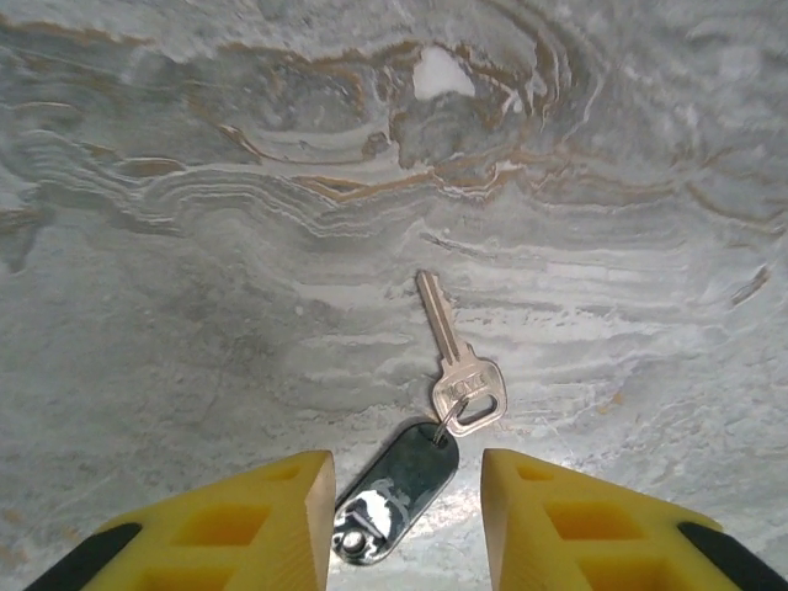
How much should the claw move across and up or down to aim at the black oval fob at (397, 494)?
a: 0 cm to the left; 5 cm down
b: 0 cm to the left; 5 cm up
a: 0 cm to the left; 5 cm down

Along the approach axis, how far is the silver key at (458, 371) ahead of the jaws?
6 cm

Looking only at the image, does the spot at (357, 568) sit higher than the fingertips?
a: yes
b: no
b: no

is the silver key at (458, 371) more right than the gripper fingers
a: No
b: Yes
b: Yes

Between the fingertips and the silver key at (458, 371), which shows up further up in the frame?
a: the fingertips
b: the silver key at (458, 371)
b: the silver key at (458, 371)

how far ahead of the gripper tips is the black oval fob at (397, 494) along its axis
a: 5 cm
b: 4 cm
b: 4 cm

